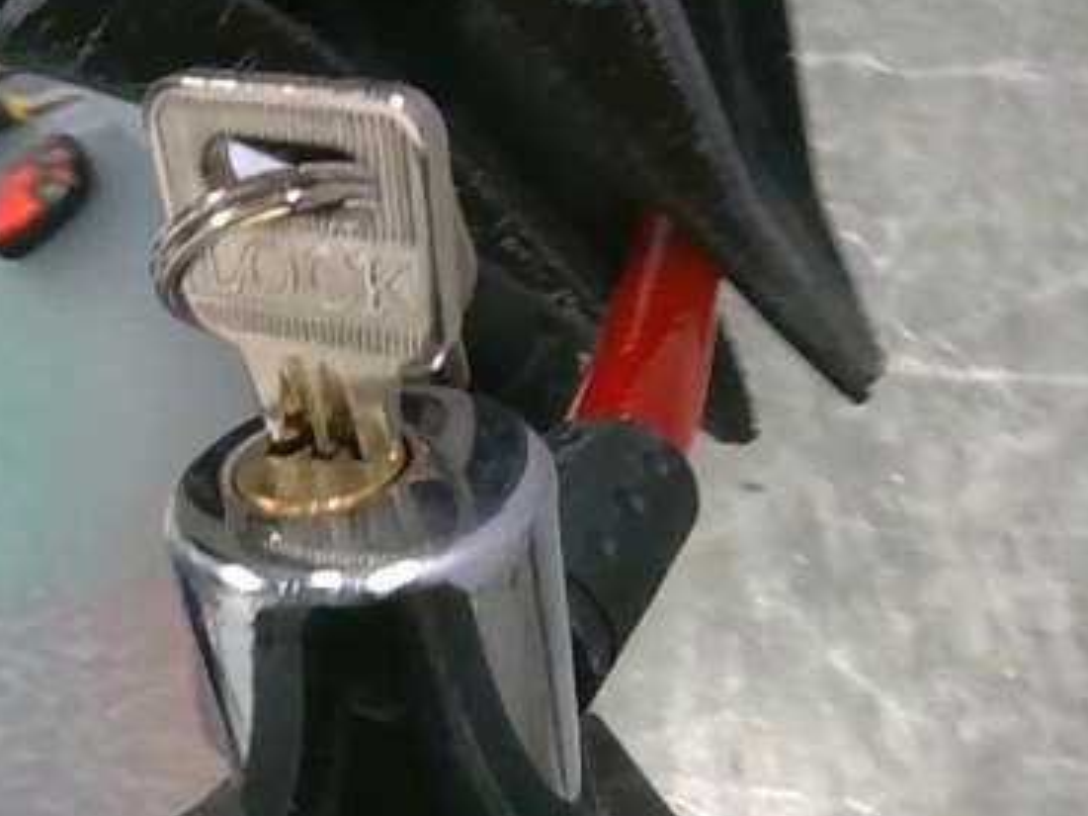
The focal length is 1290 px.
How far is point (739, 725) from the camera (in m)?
0.457
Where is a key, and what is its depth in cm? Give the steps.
Position in the image: (315, 253)
Edge pixels: (304, 80), (328, 507)
Span in pixels = √((328 - 304)² + (507 - 80)²) = 428 px
Actual span ≈ 2.8 cm
Distance from the camera = focal length · actual span / span in pixels = 1290 · 2.8 / 428 = 8.4 cm
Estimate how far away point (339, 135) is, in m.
0.081
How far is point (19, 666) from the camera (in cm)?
65.9
